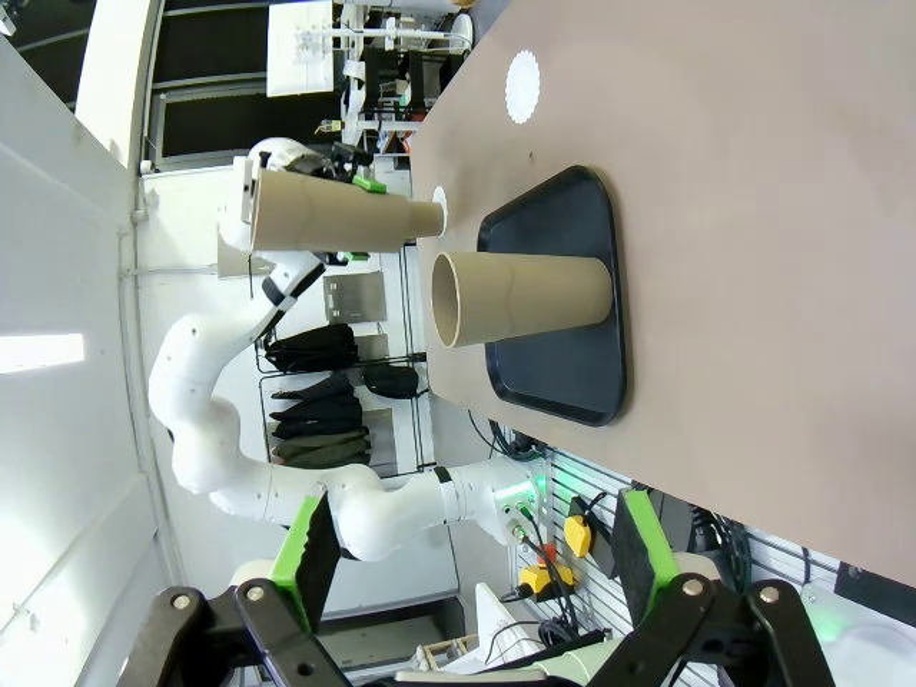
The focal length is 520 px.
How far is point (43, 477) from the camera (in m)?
1.934
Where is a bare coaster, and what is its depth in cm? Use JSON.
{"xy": [524, 86], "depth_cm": 59.2}
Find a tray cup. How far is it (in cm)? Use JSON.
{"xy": [523, 298], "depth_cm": 44.2}
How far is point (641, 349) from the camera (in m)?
0.449
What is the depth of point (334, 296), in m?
4.116
